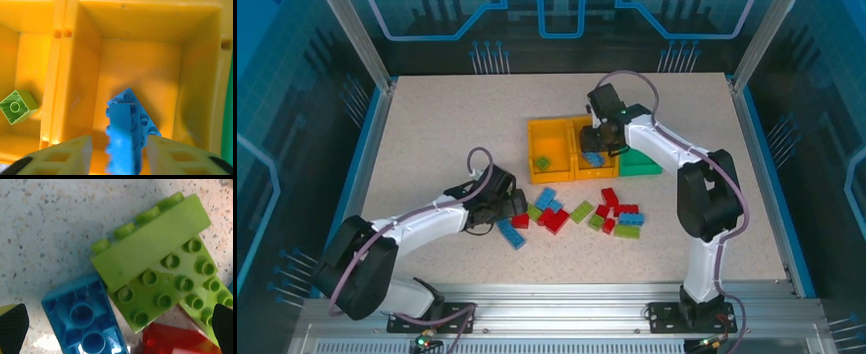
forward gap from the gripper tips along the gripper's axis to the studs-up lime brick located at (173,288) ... 2.2 centimeters
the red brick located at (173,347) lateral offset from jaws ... 2.9 centimeters to the right
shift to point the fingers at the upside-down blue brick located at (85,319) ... 1.9 centimeters to the left, then 1.0 centimeters down
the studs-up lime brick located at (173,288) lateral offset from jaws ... 3.0 centimeters to the right
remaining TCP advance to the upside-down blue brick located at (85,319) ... 0.6 centimeters
